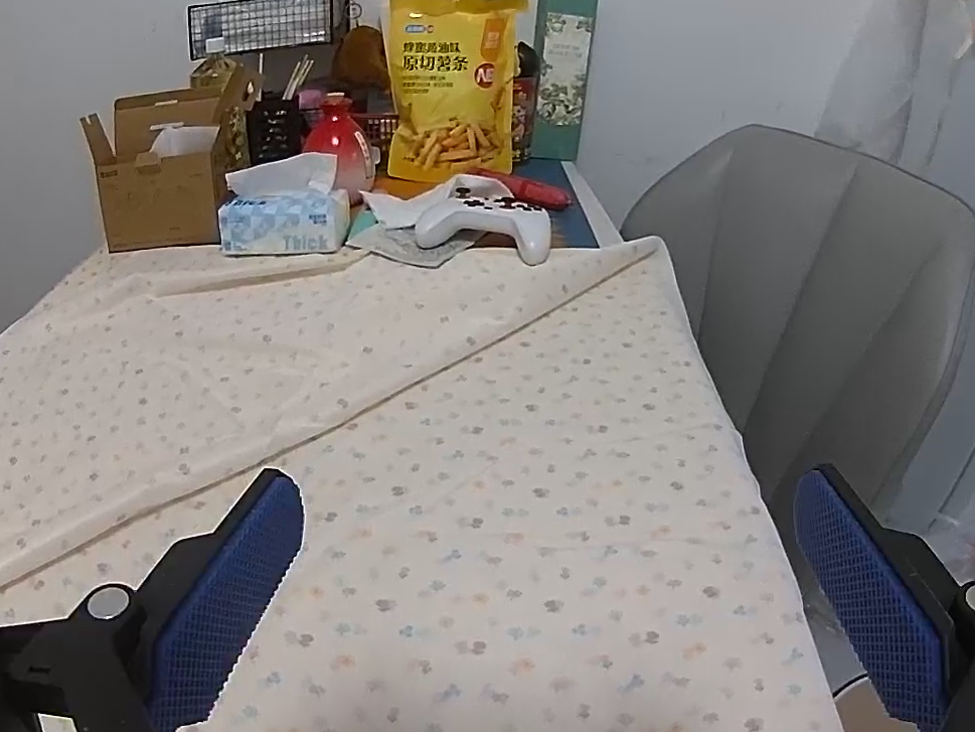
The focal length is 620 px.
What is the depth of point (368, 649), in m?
0.266
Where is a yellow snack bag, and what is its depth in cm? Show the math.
Location: (453, 47)
Endpoints: (391, 87), (511, 89)
Apparent size = sqrt((511 - 391)^2 + (89 - 87)^2) = 120 px
True size: about 17.7 cm
Depth = focal length * true size / apparent size = 620 * 17.7 / 120 = 91.5 cm
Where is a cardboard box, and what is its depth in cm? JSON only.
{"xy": [156, 201], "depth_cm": 61.9}
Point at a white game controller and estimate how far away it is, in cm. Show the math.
Location: (470, 210)
Endpoints: (428, 209), (551, 228)
Apparent size = sqrt((551 - 428)^2 + (228 - 209)^2) = 124 px
True size: about 14.1 cm
Depth = focal length * true size / apparent size = 620 * 14.1 / 124 = 70.5 cm
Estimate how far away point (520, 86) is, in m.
0.953
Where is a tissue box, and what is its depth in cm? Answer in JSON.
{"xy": [291, 220], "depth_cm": 62.3}
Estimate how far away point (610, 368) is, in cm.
51.1
